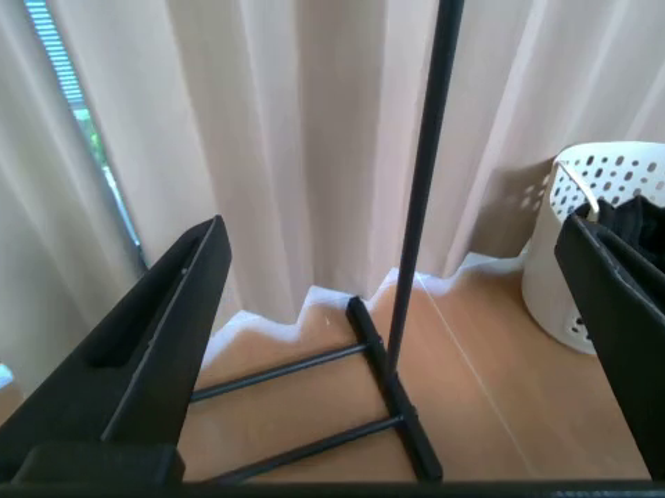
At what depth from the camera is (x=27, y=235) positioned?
0.704 meters

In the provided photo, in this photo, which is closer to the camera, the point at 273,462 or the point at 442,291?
the point at 273,462

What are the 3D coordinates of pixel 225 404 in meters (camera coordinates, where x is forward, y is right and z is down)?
(0.881, -0.203, 0.298)

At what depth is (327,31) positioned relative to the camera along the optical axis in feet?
2.039

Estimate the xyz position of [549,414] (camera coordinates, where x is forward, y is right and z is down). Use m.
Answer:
(0.856, 0.425, 0.324)

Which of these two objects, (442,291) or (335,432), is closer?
(335,432)

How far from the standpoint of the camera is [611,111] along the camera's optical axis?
89.2 centimetres

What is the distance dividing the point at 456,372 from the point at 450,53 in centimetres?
68.4

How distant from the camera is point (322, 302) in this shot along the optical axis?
1.058 meters

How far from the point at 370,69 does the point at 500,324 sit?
66.1 centimetres

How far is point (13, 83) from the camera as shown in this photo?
52.0cm

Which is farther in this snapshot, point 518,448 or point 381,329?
point 381,329

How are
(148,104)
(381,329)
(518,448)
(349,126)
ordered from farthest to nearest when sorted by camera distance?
(381,329), (518,448), (349,126), (148,104)

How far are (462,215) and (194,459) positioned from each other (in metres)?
0.683

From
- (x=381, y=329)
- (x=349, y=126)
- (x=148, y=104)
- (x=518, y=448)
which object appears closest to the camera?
(x=148, y=104)

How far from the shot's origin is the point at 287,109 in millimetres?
674

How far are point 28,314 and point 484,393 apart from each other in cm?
82.4

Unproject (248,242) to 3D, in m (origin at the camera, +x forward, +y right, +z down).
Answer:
(0.817, -0.147, -0.011)

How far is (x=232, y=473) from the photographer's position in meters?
0.779

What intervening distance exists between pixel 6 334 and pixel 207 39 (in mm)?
561

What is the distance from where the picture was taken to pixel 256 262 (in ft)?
2.784

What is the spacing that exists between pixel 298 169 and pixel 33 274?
1.470ft

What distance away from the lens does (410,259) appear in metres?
0.636
